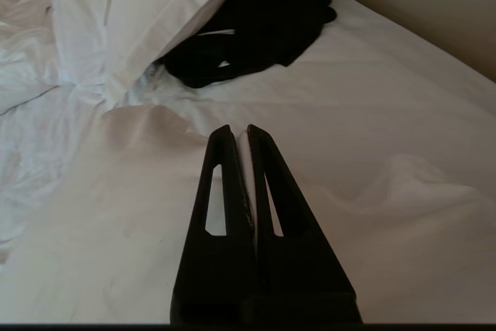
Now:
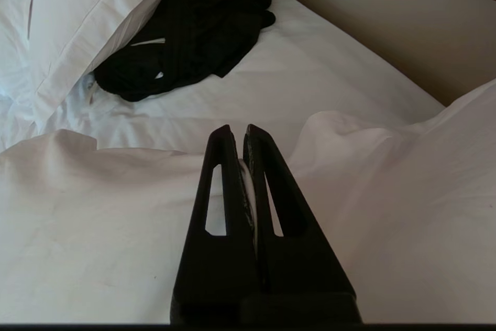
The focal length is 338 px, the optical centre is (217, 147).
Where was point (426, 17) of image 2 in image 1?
[495, 10]
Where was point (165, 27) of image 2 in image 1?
[233, 19]
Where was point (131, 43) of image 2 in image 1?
[199, 32]
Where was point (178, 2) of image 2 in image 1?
out of view
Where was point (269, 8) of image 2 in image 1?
[331, 5]
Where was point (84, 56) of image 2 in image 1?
[160, 41]
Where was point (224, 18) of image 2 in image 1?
[289, 12]
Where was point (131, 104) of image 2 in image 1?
[195, 90]
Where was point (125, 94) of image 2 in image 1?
[190, 80]
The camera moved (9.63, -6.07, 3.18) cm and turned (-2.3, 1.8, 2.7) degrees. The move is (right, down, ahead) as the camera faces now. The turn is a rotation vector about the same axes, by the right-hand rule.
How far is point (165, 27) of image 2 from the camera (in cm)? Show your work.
Same point in image 1: (233, 19)
Lens distortion: small
Corrected for the turn = (233, 19) rotated by (2.3, -1.8, -2.7) degrees = (216, 3)
Shift in x = 216 − 165 = 51 px
Pixels from centre = 216 − 217 = -1 px
Depth = (focal length × move right − pixels from centre × move ahead) / shift = (338 × 9.63 − (-1) × 3.18) / 51 = (3254.94 − (-3.18)) / 51 = 3258.12 / 51 = 63.9 cm
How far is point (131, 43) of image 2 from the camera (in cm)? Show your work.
Same point in image 1: (199, 32)
Lens distortion: small
Corrected for the turn = (199, 32) rotated by (2.3, -1.8, -2.7) degrees = (182, 18)
Shift in x = 182 − 131 = 51 px
Pixels from centre = 182 − 217 = -35 px
Depth = (focal length × move right − pixels from centre × move ahead) / shift = (338 × 9.63 − (-35) × 3.18) / 51 = (3254.94 − (-111.3)) / 51 = 3366.24 / 51 = 66.0 cm
